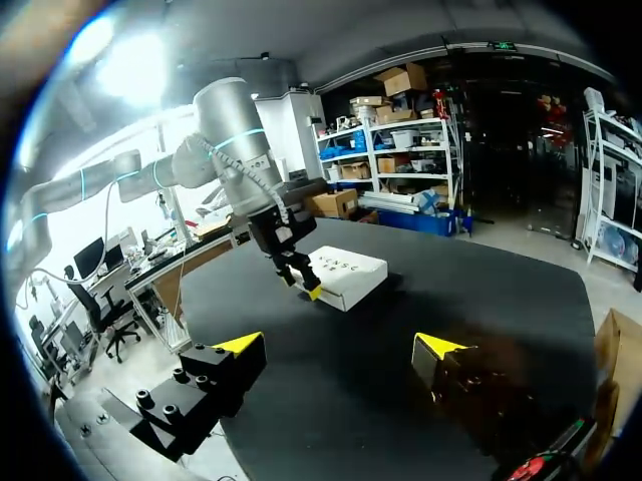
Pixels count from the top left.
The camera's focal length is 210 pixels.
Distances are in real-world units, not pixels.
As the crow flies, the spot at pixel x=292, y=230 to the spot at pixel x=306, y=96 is 165.1 inches.
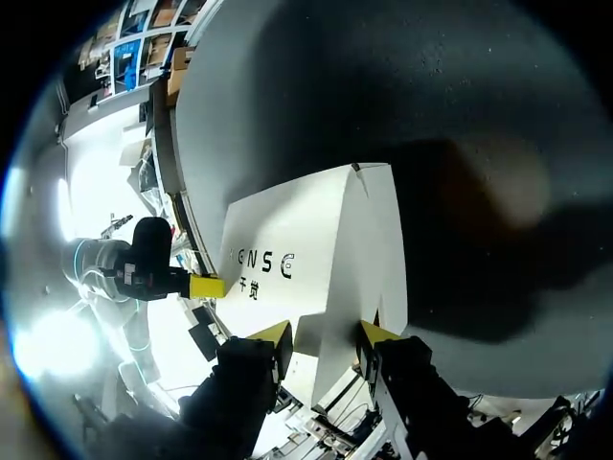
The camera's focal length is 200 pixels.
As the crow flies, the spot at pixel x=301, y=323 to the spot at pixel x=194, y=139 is 20.2 inches.
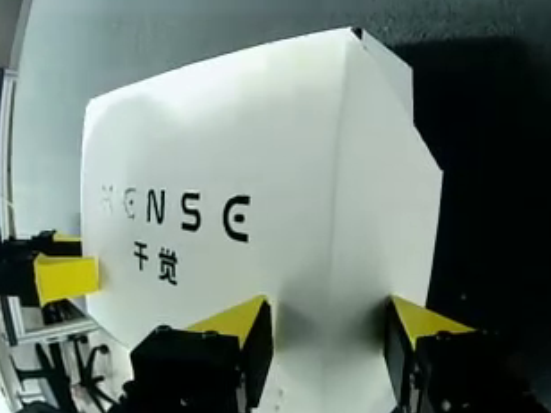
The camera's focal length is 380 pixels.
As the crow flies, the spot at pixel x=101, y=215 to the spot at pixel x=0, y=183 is 47.2 inches.
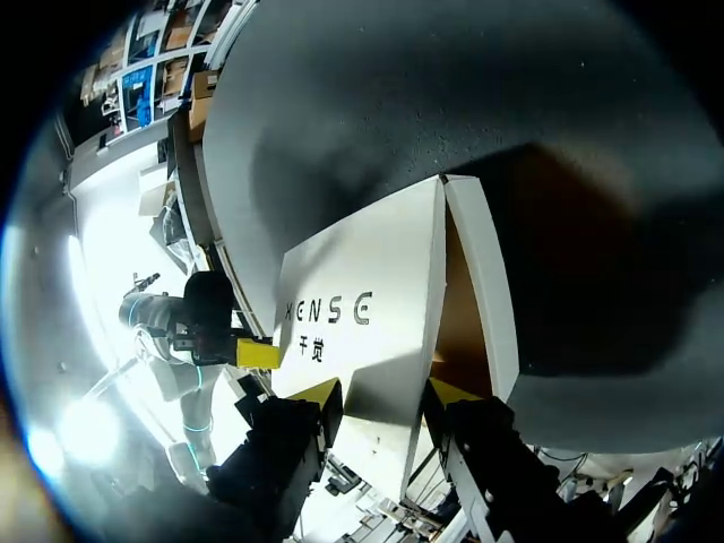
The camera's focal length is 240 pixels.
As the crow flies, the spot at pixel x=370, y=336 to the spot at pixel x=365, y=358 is 0.5 inches.
